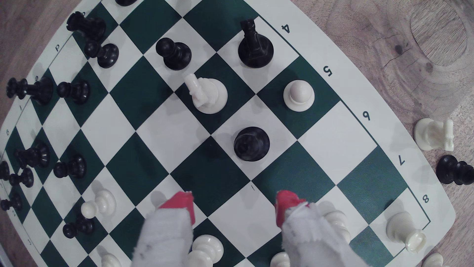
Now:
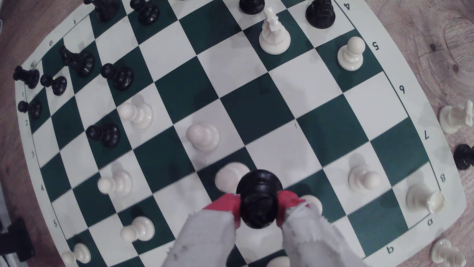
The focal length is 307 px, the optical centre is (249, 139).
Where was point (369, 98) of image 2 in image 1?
[329, 137]
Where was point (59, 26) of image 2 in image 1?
[10, 112]
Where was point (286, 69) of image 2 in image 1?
[230, 128]
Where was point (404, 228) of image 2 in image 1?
[388, 257]
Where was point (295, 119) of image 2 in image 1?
[250, 180]
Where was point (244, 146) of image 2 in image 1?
[207, 218]
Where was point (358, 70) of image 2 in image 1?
[310, 108]
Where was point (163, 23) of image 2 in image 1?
[96, 99]
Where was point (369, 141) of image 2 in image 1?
[335, 185]
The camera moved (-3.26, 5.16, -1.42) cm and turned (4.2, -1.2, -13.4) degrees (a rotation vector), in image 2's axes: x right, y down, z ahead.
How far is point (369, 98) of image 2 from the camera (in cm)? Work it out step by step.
Match in image 1: (329, 137)
Lens distortion: too large to triangulate
Depth by eye ≈ 19.1 cm
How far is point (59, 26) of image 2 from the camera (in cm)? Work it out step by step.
Match in image 1: (10, 112)
Lens distortion: too large to triangulate
Depth by eye ≈ 23.5 cm
